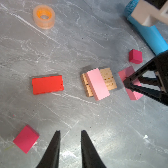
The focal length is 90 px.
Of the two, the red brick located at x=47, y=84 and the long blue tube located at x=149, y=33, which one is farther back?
long blue tube
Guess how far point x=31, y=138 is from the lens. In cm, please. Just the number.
15
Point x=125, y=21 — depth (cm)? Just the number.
33
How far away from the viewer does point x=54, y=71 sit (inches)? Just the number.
8
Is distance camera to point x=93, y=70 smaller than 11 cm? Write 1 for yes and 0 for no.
0
